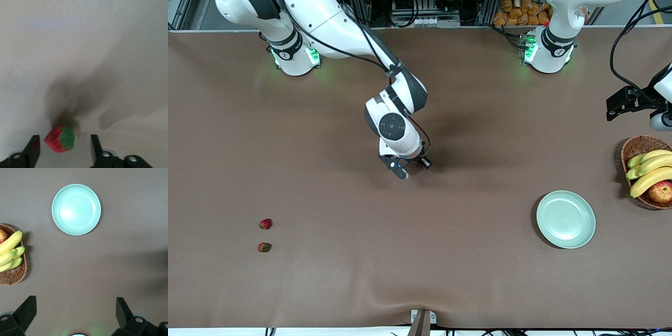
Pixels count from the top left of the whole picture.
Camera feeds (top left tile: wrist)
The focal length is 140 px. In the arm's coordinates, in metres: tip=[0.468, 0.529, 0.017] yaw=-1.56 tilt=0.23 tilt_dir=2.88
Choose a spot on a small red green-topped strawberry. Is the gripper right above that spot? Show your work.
Small red green-topped strawberry: pixel (60, 138)
Spot straight below the gripper: (65, 140)
Error right in the image ~ -0.004 m
Error up in the image ~ 0.012 m
Image right, in the arm's axes = (cos(yaw), sin(yaw)) = (cos(-1.56), sin(-1.56)) = (0.011, -1.000)
Image up, in the arm's axes = (-sin(yaw), cos(yaw)) = (1.000, 0.011)
Move = error right * image right + error up * image up = -0.004 * (0.011, -1.000) + 0.012 * (1.000, 0.011) = (0.012, 0.004) m
Target = tip + move = (0.468, 0.529) + (0.012, 0.004) = (0.480, 0.533) m
Distance to move = sqrt(0.012**2 + 0.004**2) = 0.013 m
Lined up (within 0.02 m)? 0.013 < 0.02, so yes
